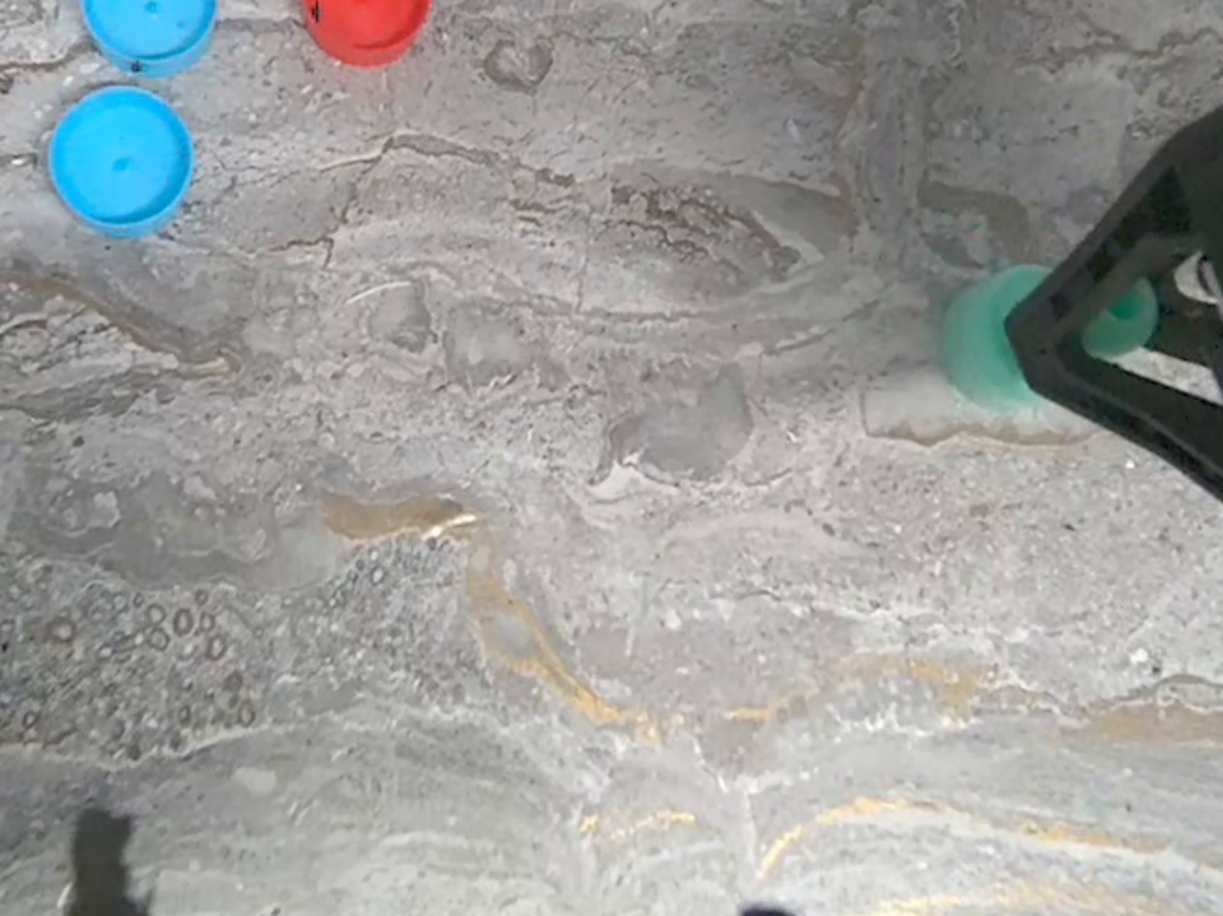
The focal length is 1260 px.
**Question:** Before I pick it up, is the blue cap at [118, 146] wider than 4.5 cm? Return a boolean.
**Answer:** false

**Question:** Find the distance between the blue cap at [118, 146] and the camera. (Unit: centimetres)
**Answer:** About 24.0 cm.

